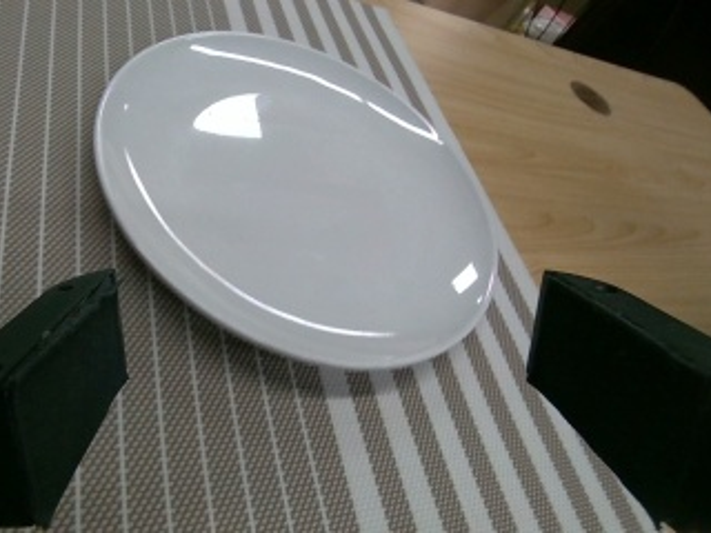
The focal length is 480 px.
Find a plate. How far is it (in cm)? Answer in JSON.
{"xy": [296, 196], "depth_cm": 23.9}
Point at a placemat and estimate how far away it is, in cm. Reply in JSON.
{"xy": [254, 440], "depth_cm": 16.6}
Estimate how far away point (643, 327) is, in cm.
7.0
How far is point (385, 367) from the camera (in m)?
0.180
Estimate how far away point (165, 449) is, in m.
0.155
